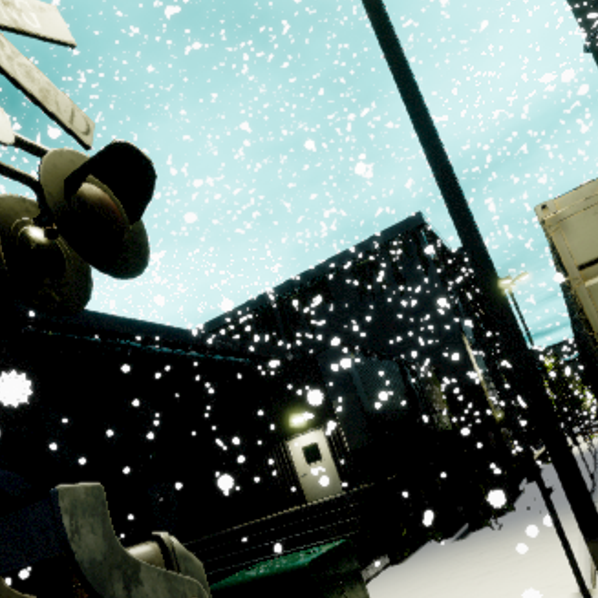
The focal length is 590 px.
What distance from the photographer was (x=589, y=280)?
23.5 feet

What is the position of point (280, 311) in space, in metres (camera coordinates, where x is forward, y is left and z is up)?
(40.29, 1.39, -1.19)

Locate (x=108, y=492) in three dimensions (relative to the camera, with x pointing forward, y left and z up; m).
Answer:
(19.42, 6.74, -6.89)

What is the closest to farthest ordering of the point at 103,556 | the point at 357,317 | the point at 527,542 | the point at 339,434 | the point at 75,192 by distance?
the point at 103,556 → the point at 75,192 → the point at 527,542 → the point at 339,434 → the point at 357,317

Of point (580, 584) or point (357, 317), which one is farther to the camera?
point (357, 317)

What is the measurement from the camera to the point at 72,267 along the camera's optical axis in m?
3.53

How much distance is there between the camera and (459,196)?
19.4 ft

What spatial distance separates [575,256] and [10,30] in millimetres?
6257

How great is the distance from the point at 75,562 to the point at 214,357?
2524 cm

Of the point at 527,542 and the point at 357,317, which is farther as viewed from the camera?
the point at 357,317

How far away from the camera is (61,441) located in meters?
18.7

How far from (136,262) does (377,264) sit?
35.7 meters

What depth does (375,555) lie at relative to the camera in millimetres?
12254

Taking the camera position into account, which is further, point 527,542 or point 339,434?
point 339,434

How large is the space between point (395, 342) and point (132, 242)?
34631mm

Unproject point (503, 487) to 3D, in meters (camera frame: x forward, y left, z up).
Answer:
(16.51, -5.83, -5.50)

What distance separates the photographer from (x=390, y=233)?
123 ft

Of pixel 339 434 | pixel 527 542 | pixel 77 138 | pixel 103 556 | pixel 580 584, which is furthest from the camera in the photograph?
pixel 339 434

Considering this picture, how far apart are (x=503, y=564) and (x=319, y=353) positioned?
1320 cm

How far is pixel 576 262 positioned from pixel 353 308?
3151cm

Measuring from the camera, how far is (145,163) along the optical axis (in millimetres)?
3300

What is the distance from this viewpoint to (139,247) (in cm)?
341

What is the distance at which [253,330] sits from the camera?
1640 inches
